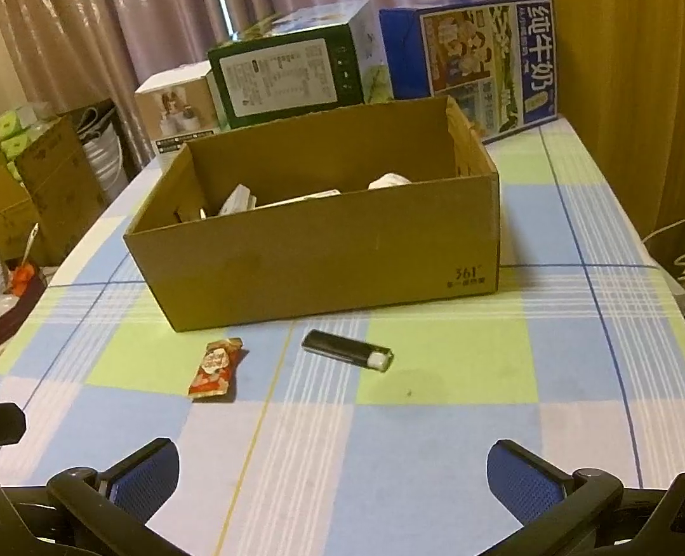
The estimated depth of the spot at pixel (496, 373) from the camera is 37.6 cm.
Comparing the spot at pixel (496, 393) and the spot at pixel (203, 366), the smaller distance from the camera belongs to the spot at pixel (496, 393).
The distance from the spot at pixel (496, 373) to the spot at pixel (49, 153) is 144.4 cm.
From the lens, the spot at pixel (49, 153) is about 125.3 cm away.
Looking through the camera, the spot at pixel (393, 336) is about 43.1 cm away.
A string stretched from the spot at pixel (496, 393) to the spot at pixel (350, 280) would measure 16.6 cm.
